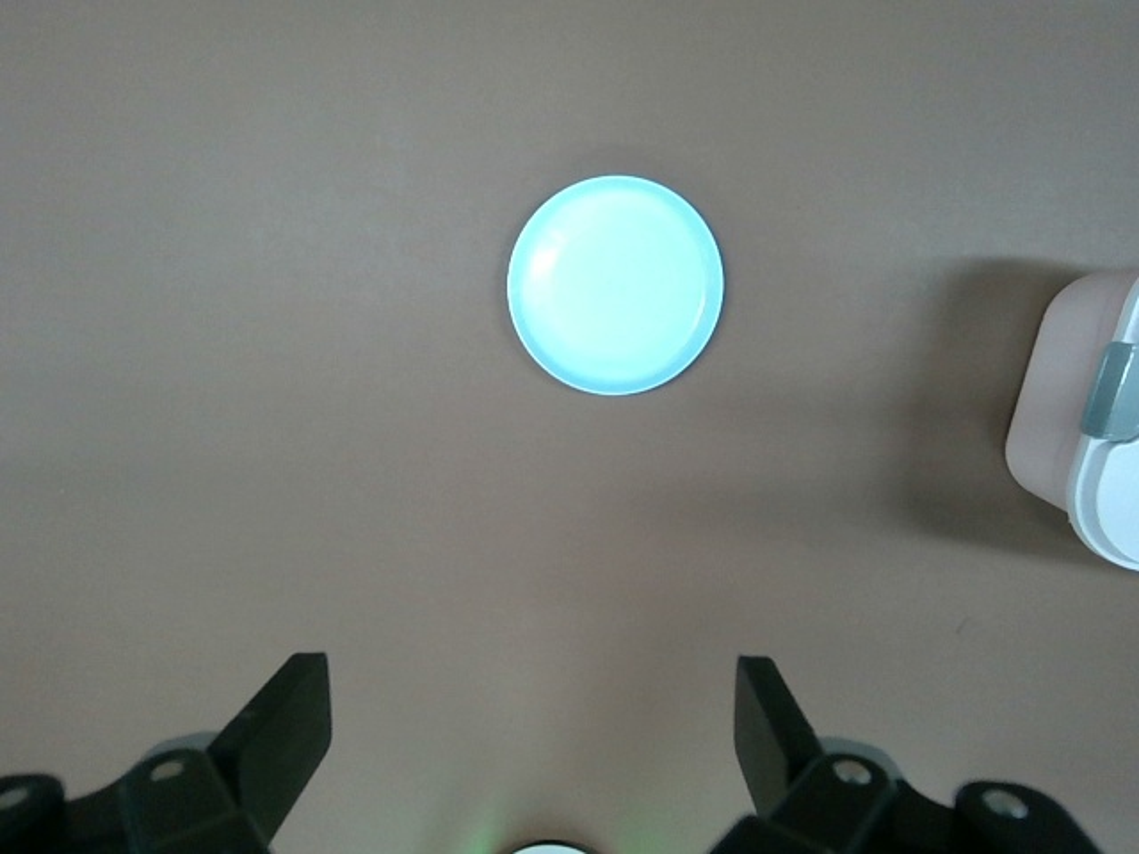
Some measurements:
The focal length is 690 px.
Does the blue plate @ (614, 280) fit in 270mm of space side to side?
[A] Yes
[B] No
[A] Yes
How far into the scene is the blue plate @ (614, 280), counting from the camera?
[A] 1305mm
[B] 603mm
[B] 603mm
